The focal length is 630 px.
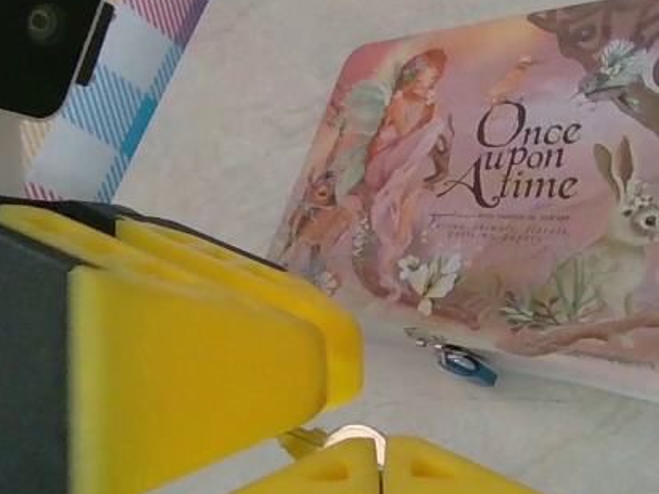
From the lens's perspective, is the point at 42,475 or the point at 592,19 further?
the point at 592,19

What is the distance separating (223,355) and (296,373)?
13 mm

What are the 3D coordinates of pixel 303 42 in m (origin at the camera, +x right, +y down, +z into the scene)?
(-0.026, -0.206, 0.631)

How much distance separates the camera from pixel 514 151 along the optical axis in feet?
0.979

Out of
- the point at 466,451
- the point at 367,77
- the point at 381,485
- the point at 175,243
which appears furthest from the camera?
the point at 367,77

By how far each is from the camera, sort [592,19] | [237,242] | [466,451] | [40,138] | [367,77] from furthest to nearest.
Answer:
[40,138], [237,242], [367,77], [466,451], [592,19]

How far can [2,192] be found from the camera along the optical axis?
0.497ft

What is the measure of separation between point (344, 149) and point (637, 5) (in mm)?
174

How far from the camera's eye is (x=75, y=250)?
0.102 metres

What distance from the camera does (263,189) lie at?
568 millimetres

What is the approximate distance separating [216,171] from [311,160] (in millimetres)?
260

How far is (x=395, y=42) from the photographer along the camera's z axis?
39.2 centimetres

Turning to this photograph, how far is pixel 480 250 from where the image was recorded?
288mm

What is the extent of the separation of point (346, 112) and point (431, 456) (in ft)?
1.077

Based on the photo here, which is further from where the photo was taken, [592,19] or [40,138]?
[40,138]

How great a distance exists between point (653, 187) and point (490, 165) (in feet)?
0.264

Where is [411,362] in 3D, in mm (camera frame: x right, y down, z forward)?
(52, 72, 391)

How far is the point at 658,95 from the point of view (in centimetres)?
26.0

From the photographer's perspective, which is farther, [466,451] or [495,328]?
[466,451]

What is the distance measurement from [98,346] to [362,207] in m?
0.271

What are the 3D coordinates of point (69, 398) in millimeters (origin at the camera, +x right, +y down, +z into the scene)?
(-35, 20, 87)

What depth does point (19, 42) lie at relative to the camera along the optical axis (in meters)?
0.133

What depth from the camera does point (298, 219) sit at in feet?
1.240
